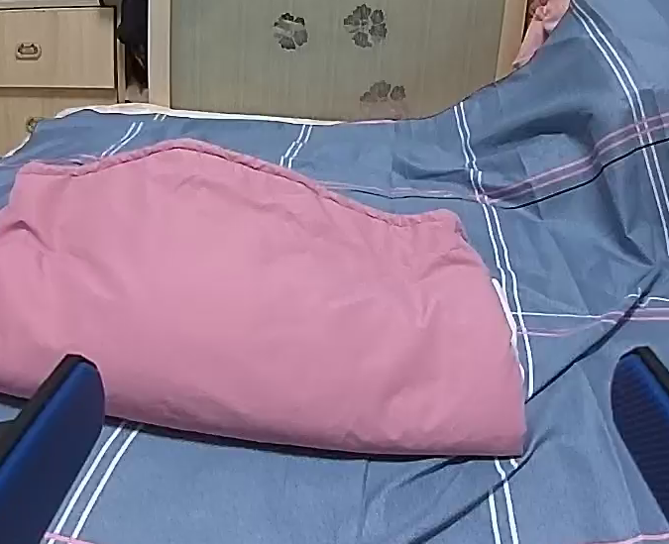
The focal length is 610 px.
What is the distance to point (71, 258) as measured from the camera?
538mm

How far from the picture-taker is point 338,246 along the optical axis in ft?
1.980

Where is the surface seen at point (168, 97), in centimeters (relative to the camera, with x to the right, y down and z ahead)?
(-37.8, -38.5, 130.9)

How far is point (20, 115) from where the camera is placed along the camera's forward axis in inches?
54.08

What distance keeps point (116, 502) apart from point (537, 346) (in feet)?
1.386

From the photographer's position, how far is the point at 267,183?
653 millimetres

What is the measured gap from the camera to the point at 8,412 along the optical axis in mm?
449

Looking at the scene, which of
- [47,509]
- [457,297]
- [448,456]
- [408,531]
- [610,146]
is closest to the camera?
[47,509]

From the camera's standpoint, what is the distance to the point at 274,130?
114.1 centimetres

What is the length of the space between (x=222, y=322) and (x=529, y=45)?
0.934 m

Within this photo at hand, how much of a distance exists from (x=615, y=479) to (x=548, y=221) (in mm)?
490

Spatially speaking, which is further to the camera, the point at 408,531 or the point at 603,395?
the point at 603,395

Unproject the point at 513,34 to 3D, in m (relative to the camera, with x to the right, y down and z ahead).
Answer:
(0.399, -0.522, 1.246)

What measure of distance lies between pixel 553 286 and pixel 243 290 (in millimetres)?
403

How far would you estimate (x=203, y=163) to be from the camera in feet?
2.100

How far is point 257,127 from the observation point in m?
1.146

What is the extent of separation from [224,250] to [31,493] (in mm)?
455

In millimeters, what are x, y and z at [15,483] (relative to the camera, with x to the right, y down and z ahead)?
(-50, 35, 83)

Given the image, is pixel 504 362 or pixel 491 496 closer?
pixel 491 496

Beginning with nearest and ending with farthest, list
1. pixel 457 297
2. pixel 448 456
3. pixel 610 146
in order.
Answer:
pixel 448 456 → pixel 457 297 → pixel 610 146

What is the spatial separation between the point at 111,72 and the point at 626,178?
1142 mm

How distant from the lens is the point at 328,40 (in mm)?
1259

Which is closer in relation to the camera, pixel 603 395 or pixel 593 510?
pixel 593 510
